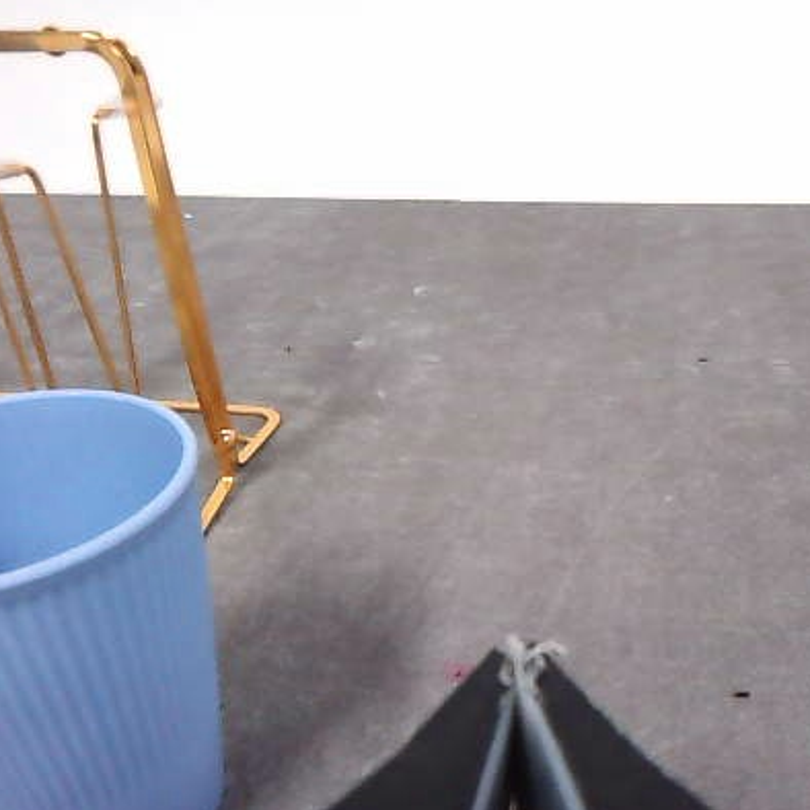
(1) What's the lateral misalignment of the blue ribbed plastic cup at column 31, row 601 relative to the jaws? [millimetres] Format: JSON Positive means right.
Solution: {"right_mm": -93}
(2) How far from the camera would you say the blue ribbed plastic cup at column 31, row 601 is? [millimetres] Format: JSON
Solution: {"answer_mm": 174}
